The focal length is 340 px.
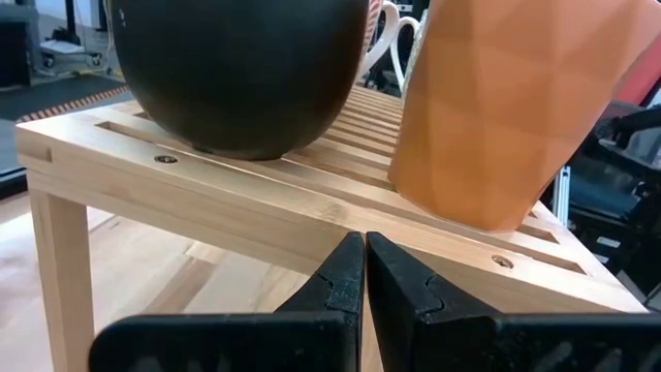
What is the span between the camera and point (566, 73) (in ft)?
0.414

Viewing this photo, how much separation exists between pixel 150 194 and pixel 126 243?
23.8 cm

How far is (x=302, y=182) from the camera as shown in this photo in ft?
0.508

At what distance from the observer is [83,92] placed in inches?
130.42

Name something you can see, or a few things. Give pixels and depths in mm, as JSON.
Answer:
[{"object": "darker orange mug", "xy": [507, 103], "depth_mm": 136}]

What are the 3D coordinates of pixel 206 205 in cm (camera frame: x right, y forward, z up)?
(-5.1, 13.3, -0.6)

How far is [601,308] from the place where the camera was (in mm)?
127

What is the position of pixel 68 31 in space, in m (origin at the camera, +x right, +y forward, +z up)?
(-3.497, 4.364, 2.074)

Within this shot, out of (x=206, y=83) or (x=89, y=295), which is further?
(x=89, y=295)

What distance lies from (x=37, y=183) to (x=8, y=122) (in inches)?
124.57

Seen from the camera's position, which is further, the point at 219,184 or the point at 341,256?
the point at 219,184

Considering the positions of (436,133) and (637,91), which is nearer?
(436,133)

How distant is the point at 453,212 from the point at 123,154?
0.487 ft

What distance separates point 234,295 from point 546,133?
0.899 ft

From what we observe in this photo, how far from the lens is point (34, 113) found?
2.616 m

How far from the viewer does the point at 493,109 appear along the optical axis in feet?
0.452

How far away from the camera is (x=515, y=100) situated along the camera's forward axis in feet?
0.441

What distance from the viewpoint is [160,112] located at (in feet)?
0.456
